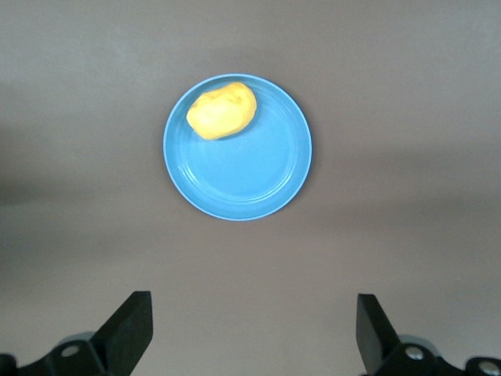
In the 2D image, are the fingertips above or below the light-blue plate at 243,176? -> below
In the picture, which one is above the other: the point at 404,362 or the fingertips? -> the fingertips
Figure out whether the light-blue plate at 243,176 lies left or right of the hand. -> left
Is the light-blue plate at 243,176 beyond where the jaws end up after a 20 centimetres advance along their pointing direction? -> yes
